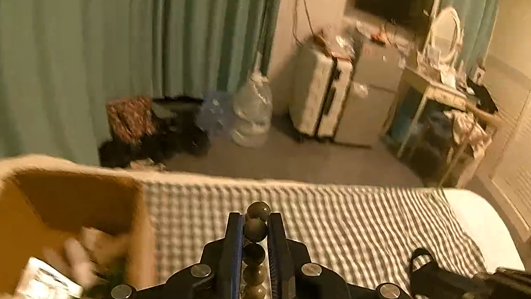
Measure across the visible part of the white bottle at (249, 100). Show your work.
Real size ≈ 24.1 cm
Endpoints: (233, 100), (271, 102)
Size in the image = sqrt((271 - 233)^2 + (102 - 100)^2) = 38 px
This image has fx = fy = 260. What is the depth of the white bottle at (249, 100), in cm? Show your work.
Depth = focal length * real size / size in the image = 260 * 24.1 / 38 = 164.9 cm
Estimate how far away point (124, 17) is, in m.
1.206
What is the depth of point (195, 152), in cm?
151.6
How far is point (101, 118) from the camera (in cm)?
116.6
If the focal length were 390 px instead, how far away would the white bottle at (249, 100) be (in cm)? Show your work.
Depth = focal length * real size / size in the image = 390 * 24.1 / 38 = 247.3 cm
